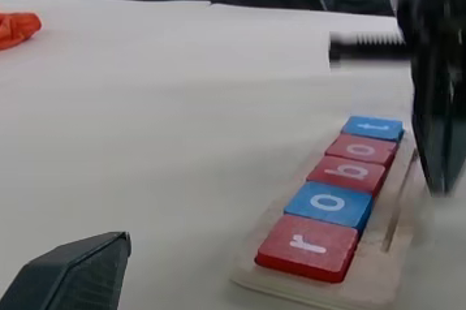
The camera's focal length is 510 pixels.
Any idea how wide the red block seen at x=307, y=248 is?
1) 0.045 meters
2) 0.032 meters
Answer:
2
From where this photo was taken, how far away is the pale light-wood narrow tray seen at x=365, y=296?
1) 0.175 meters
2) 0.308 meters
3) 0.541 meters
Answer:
1
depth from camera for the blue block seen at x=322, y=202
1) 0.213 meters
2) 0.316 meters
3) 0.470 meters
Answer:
1
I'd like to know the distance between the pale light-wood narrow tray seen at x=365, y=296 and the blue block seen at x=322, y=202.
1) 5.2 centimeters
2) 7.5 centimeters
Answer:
1
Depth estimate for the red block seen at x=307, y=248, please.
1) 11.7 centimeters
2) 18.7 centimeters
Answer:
2
